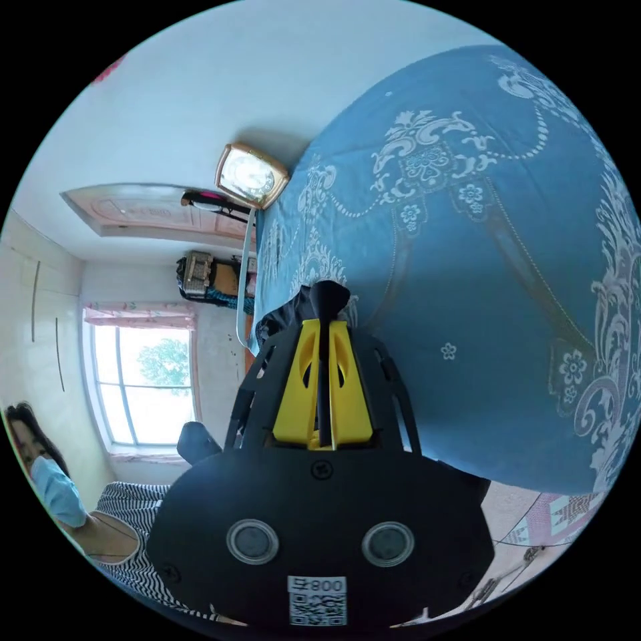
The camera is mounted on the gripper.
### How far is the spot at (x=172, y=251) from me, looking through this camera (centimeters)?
262.1 cm

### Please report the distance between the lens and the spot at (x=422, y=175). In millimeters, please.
363 mm

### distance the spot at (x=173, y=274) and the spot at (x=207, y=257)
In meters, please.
1.363 m

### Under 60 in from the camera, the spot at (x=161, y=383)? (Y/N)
N

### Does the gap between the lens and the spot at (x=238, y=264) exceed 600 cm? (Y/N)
N

